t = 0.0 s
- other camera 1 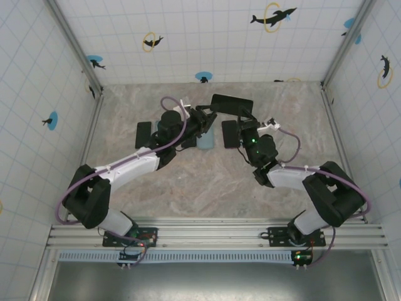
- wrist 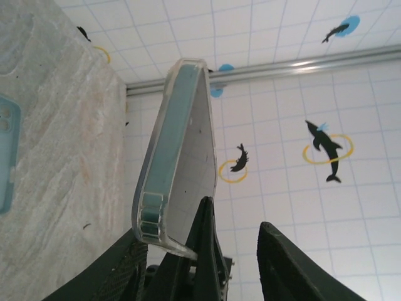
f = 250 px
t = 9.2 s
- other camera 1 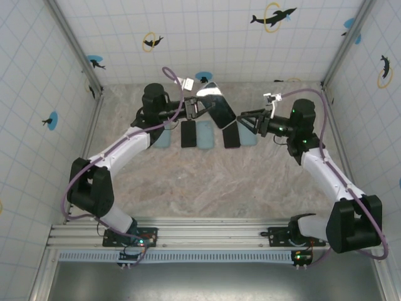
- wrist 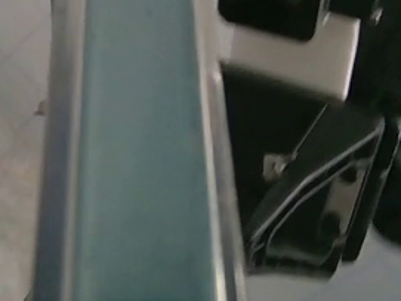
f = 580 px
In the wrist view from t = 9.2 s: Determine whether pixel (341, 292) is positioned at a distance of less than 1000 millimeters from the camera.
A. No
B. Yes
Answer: B
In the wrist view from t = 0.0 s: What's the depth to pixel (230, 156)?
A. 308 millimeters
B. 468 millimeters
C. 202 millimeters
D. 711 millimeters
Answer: D
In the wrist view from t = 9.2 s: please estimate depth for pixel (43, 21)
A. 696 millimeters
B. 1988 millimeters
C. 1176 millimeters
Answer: A
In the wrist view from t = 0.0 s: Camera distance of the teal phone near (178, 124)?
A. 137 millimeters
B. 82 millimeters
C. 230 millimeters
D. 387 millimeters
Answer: B
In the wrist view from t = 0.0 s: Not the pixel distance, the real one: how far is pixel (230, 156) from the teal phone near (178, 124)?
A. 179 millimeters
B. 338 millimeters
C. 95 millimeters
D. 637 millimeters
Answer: D
